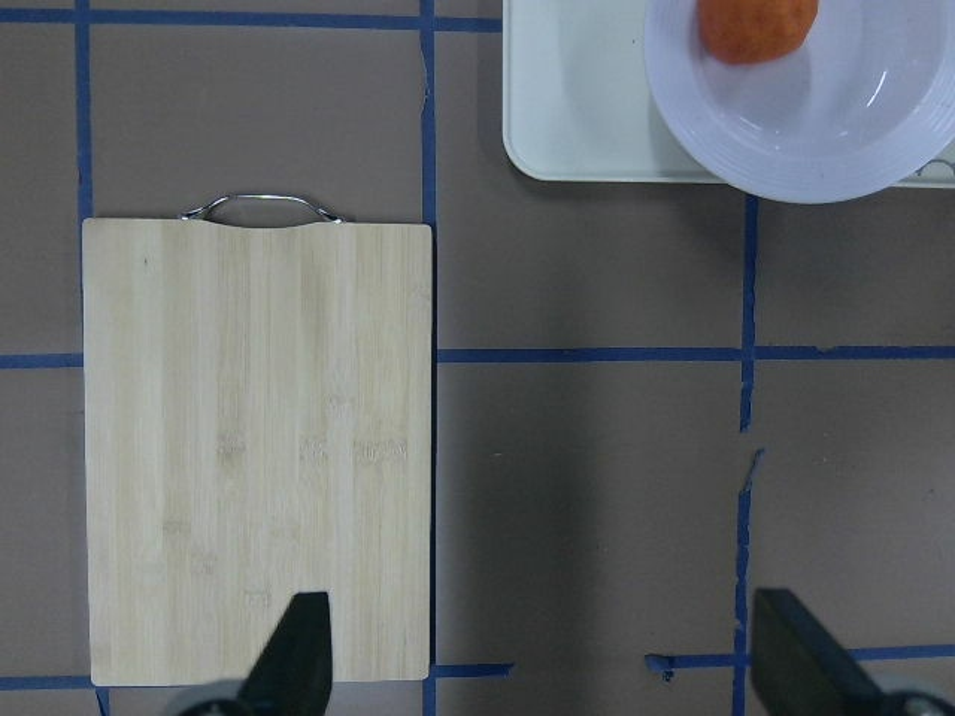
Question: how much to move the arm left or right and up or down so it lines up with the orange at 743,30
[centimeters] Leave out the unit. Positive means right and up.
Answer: 16.3, 24.5

